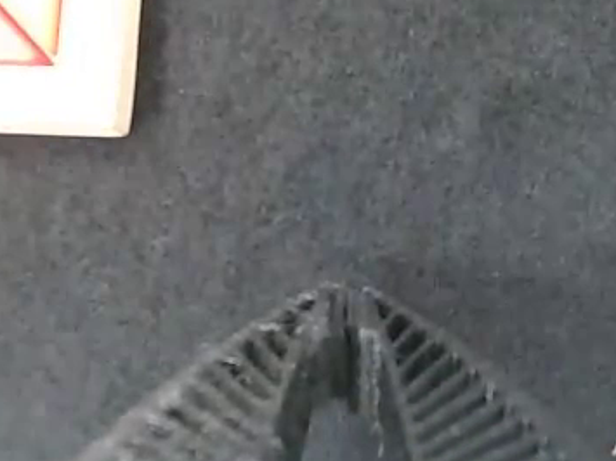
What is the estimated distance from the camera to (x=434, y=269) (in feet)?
0.44

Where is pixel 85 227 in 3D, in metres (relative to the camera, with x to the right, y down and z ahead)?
(-0.038, -0.001, 0.141)

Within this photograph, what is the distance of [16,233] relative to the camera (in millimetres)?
142

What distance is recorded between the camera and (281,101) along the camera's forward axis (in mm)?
138

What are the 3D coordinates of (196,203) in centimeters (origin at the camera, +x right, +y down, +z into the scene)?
(-1.9, -0.5, 13.9)

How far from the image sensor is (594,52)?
0.433ft

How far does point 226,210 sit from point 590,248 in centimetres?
6.3

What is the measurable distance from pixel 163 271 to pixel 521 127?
6.7 centimetres

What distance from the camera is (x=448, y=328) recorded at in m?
0.13

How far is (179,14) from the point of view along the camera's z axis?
0.14 metres

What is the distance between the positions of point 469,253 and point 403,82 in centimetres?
3.2

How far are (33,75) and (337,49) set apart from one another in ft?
0.17

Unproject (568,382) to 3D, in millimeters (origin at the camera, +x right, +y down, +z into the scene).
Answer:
(44, 26, 132)

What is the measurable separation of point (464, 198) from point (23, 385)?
0.08 m

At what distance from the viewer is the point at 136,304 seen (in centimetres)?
14.0

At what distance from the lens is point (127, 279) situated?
0.460ft

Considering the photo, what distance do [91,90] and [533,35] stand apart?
3.02 inches

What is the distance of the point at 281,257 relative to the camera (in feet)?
0.45
